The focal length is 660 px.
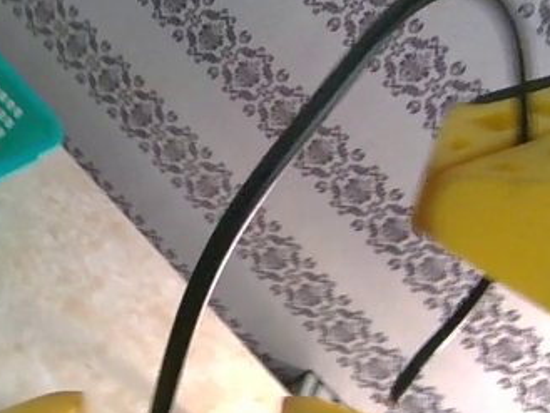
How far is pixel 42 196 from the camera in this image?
676 millimetres

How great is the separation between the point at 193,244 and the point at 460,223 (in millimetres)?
705

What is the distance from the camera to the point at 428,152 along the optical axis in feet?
2.347

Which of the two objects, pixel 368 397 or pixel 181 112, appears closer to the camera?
pixel 181 112

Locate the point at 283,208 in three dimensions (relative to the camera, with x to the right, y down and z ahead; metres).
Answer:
(0.008, 0.002, 0.781)

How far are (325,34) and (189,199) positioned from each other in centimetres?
25.8

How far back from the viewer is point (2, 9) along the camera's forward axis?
796mm

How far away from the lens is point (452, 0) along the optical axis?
0.660m

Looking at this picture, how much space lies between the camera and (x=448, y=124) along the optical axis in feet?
0.526

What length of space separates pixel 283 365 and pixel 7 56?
0.536 metres

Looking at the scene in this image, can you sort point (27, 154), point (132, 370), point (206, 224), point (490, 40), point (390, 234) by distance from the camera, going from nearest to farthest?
point (27, 154), point (132, 370), point (490, 40), point (390, 234), point (206, 224)

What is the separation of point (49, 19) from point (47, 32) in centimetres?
1.7

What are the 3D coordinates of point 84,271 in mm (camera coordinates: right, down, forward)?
(-193, 67, 652)

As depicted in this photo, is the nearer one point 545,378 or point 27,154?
point 27,154

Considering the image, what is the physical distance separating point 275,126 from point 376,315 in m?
0.250

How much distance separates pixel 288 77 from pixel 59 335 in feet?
1.195

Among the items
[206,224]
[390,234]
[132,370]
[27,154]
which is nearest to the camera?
[27,154]

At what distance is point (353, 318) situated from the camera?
80.2cm

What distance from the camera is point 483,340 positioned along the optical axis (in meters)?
0.768

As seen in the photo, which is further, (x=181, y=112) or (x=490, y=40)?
(x=181, y=112)

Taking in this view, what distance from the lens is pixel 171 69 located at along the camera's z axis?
762 millimetres

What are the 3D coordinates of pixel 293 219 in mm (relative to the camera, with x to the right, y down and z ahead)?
(20, 15, 782)

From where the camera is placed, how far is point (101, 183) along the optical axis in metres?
0.836
